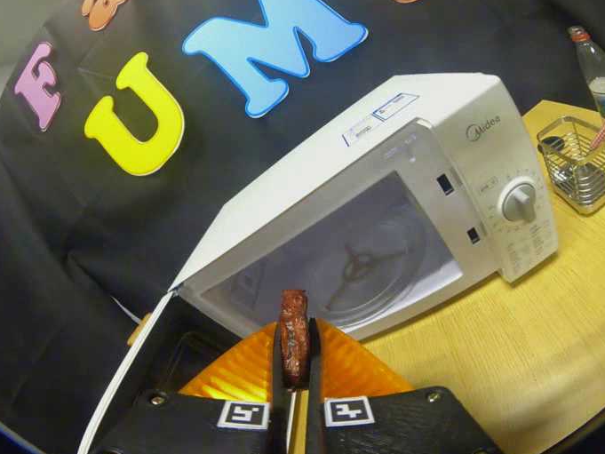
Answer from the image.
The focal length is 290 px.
1. is there an orange ribbed plate here
Yes or no?
yes
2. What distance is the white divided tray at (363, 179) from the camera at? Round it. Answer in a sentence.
This photo doesn't show any white divided tray.
3. Point (70, 316) and point (431, 384): distance? Round it. Answer in a sentence.
In the real scene, point (70, 316) and point (431, 384) are separated by 0.95m, point to point.
4. Is point (210, 30) further away from the camera than the white microwave at (430, 171)? Yes or no?
yes
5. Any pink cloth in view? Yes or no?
no
